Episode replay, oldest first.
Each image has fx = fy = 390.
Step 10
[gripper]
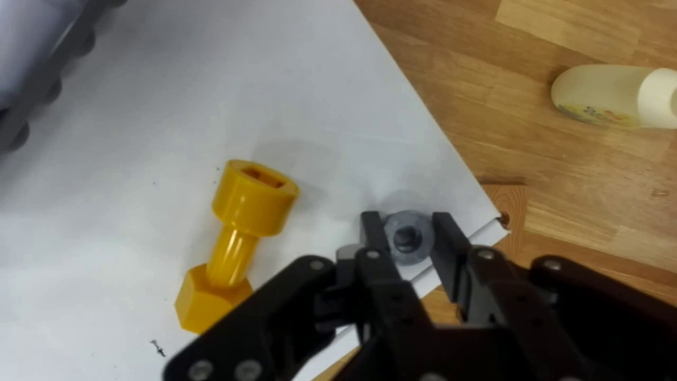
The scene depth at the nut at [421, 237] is 6.6 in.
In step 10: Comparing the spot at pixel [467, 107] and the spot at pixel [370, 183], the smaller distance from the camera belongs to the spot at pixel [370, 183].
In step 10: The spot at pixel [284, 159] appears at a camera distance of 6.4 in.
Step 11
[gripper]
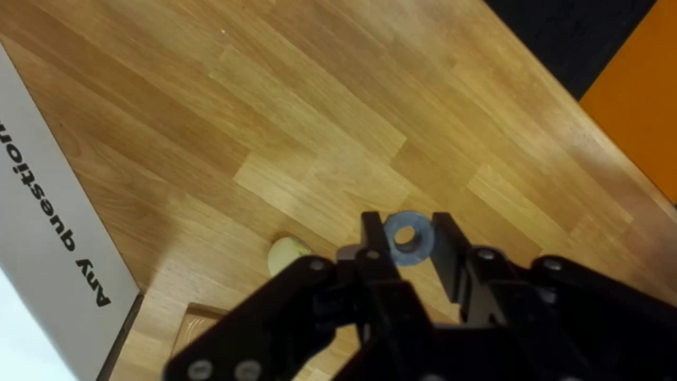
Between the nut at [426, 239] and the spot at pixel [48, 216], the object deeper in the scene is the spot at pixel [48, 216].
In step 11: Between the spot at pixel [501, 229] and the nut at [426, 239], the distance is 9.2 in.
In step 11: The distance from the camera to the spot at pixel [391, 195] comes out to 13.1 in.
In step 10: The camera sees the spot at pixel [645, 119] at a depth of 8.6 in.
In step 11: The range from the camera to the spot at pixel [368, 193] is 12.9 in.
